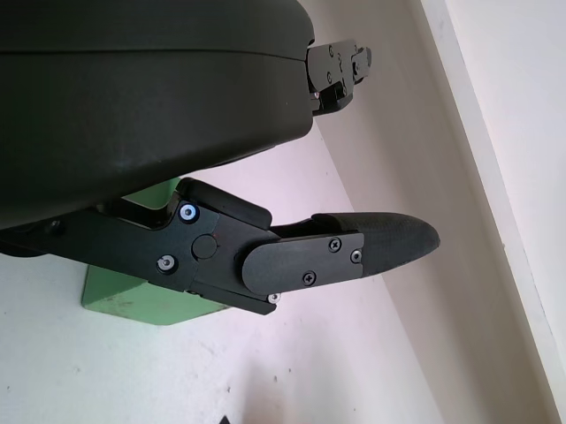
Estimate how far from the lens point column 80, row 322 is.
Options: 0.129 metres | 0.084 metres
0.129 metres
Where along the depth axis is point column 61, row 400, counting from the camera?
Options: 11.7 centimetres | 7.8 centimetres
11.7 centimetres
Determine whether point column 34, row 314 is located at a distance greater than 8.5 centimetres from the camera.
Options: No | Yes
Yes
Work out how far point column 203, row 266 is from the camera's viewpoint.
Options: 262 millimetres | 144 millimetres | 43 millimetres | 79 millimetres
79 millimetres
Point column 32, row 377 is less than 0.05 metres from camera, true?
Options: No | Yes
No
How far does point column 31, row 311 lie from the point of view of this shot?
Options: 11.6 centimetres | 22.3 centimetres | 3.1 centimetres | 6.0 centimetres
11.6 centimetres
